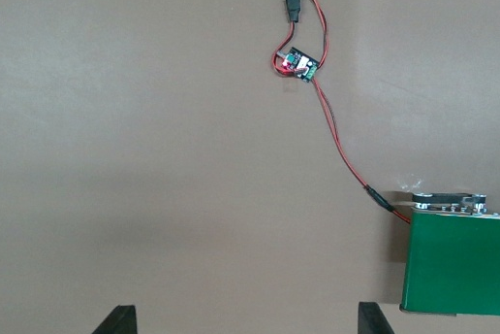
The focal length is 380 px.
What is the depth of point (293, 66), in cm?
56.9
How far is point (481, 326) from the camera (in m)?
0.632
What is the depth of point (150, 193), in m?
0.600
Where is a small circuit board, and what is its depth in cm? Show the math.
Pixel: (296, 61)
Opposite edges: (282, 54), (314, 73)
Apparent size = √((314 − 282)² + (73 − 54)²) = 37 px
Real size ≈ 5.6 cm
Depth = focal length × real size ÷ apparent size = 380 × 5.6 ÷ 37 = 57.5 cm
